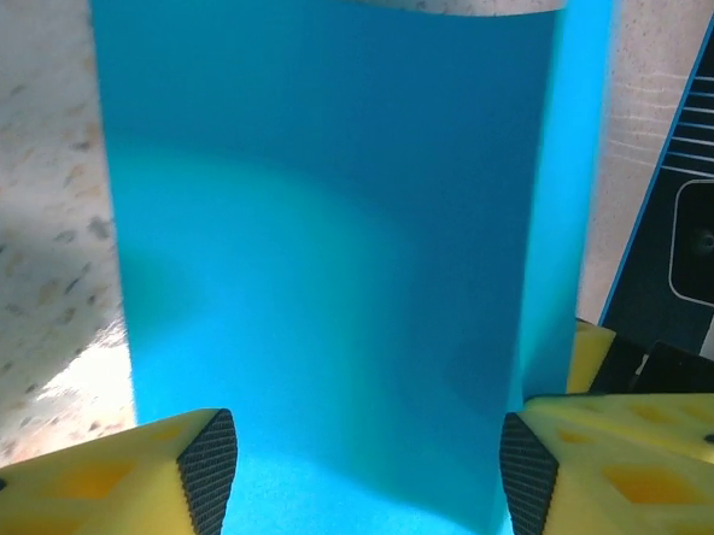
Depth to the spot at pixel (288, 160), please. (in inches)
It's 4.6 inches away.

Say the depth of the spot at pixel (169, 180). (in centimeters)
That's 9.8 centimeters.

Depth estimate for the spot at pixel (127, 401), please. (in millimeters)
Depth: 109 millimeters.

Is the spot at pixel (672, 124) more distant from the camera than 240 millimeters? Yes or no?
Yes.

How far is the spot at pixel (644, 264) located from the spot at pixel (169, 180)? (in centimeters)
About 63.9 centimeters apart.

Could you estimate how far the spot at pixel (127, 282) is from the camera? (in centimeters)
Its depth is about 9.9 centimeters.

